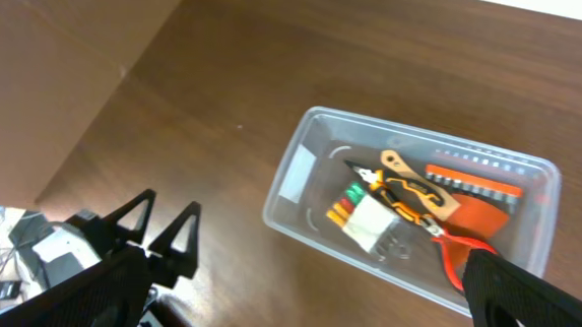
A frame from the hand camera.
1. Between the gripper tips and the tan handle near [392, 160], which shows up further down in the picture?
the gripper tips
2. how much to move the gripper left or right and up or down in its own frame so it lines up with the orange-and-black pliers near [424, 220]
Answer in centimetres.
16.0 right, 20.7 down
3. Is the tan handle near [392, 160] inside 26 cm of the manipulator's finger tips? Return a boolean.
false
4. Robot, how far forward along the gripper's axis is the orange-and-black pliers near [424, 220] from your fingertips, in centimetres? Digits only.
28.7
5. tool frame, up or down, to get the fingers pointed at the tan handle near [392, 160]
down
